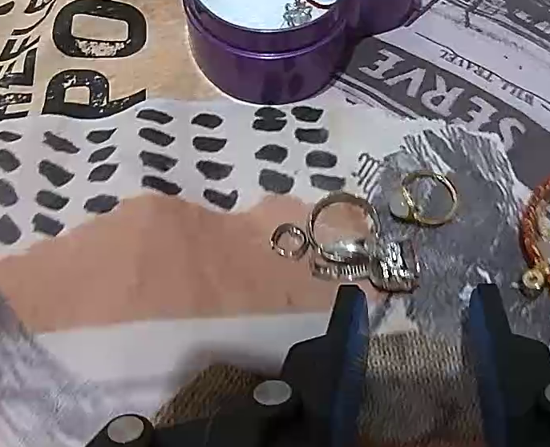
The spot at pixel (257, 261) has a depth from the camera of 13.4 centimeters.
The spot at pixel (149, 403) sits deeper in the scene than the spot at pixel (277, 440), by 2.4 centimeters.
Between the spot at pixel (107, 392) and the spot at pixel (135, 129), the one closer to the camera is the spot at pixel (107, 392).
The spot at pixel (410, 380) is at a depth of 11.8 centimeters.
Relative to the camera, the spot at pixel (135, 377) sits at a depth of 10.2 centimeters.
